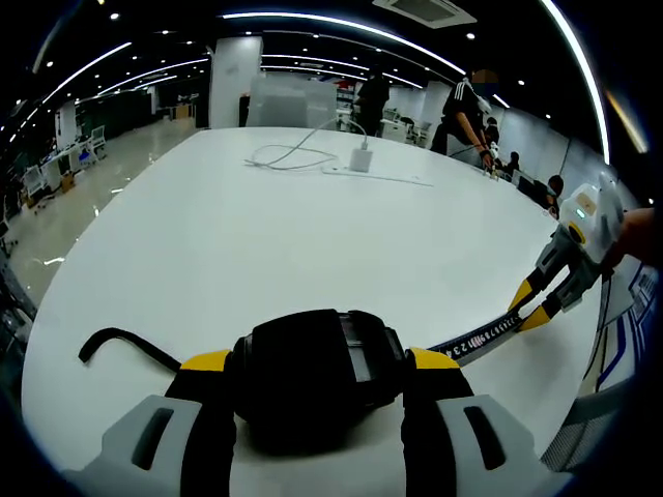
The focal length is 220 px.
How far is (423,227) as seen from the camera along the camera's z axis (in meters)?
0.326

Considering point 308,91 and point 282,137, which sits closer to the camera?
point 282,137

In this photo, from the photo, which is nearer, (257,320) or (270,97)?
(257,320)

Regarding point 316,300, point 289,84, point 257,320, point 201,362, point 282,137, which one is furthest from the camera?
point 289,84

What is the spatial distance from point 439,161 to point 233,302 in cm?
104.1

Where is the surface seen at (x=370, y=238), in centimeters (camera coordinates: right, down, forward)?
(5.7, -1.7, 27.7)

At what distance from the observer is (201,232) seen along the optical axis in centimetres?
23.7

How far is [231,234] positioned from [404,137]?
3.637 meters

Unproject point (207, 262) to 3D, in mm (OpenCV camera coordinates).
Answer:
(-122, 11, 204)

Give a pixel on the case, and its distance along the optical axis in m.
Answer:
[317,377], 0.063 m

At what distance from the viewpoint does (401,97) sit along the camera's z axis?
480.6 centimetres

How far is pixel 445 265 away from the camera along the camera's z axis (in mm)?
259

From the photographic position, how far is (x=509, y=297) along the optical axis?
0.747ft

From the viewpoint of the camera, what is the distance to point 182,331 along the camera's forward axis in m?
0.142

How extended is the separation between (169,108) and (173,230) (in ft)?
19.172

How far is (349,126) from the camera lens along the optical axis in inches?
107.14

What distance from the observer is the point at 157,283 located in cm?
17.0

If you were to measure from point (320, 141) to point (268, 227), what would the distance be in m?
0.542
